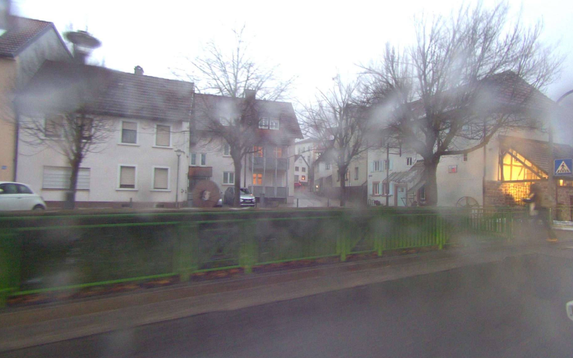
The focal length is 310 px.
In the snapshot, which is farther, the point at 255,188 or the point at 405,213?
the point at 255,188

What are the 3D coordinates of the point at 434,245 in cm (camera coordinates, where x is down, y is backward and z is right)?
(153, -740, 359)

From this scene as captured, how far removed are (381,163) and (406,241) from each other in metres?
24.3

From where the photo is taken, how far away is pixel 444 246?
294 inches

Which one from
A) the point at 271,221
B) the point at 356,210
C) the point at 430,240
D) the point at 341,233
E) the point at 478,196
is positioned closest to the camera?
the point at 271,221

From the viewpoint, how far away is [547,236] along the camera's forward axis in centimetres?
951

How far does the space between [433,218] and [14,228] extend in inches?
307

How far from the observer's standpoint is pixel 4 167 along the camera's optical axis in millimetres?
17771

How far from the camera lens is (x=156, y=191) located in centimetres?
2127

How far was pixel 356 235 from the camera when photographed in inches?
246

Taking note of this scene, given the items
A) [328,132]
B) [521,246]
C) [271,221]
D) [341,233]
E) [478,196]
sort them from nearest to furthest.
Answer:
[271,221], [341,233], [521,246], [328,132], [478,196]

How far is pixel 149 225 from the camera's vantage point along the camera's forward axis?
4.22m

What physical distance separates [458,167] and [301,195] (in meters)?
20.5

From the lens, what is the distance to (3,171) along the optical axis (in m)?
17.8

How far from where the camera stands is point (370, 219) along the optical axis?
6.49m

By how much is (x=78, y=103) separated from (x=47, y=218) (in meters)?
11.5

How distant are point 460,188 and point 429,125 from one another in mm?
12647

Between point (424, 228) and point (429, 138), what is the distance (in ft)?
16.6

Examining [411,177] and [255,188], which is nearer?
[411,177]

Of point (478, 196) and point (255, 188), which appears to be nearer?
point (478, 196)

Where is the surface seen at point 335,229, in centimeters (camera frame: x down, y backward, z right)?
(94, -595, 95)

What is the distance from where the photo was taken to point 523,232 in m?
9.37

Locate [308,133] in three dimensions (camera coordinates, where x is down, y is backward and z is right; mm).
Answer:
(-2348, -16534, 1154)
